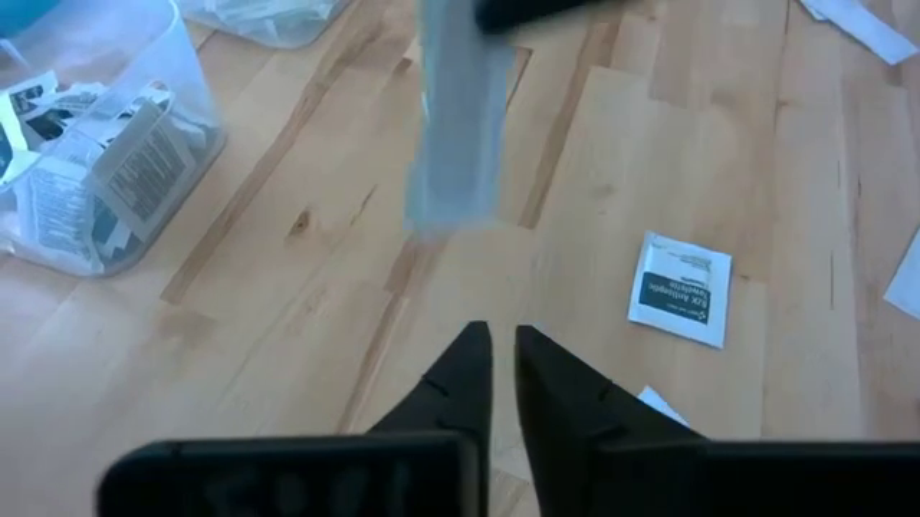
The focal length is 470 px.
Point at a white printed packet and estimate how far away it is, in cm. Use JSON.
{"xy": [679, 302], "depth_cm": 24.7}
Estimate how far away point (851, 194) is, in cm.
28.7
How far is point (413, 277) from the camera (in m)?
0.251
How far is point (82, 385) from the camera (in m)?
0.219
